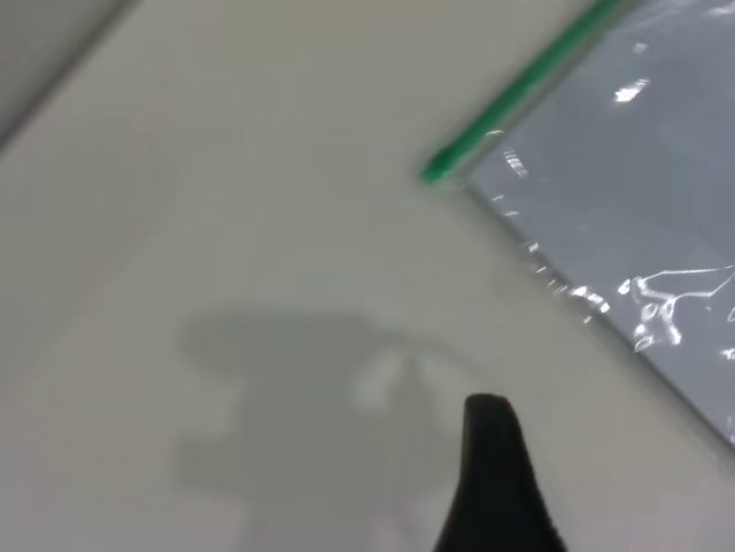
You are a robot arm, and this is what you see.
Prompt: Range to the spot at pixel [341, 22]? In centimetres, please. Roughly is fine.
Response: 39

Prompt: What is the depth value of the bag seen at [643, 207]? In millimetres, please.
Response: 387

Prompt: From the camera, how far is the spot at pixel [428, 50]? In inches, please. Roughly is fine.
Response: 15

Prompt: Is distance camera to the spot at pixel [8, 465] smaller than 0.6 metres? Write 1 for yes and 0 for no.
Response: 1

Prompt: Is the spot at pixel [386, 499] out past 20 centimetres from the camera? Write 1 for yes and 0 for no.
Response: 1

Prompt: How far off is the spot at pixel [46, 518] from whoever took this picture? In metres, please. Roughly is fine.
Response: 0.35

